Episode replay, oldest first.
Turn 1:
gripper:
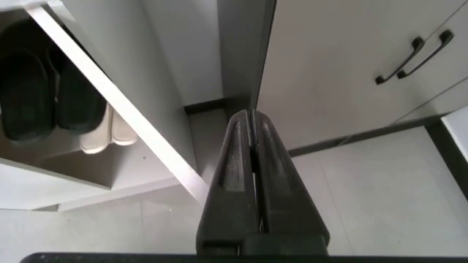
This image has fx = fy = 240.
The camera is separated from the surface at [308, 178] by 103.8cm.
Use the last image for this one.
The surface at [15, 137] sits 36.8cm from the camera.
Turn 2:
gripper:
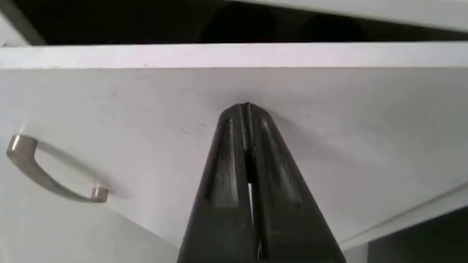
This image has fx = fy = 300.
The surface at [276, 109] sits 19.1cm from the camera.
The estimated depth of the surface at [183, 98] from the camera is 18.3cm.
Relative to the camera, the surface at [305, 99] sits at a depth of 17.6cm.
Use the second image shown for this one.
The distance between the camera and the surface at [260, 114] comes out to 17.2cm.
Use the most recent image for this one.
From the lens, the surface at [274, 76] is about 16.4cm away.
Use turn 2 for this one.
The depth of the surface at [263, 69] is 16.1cm.
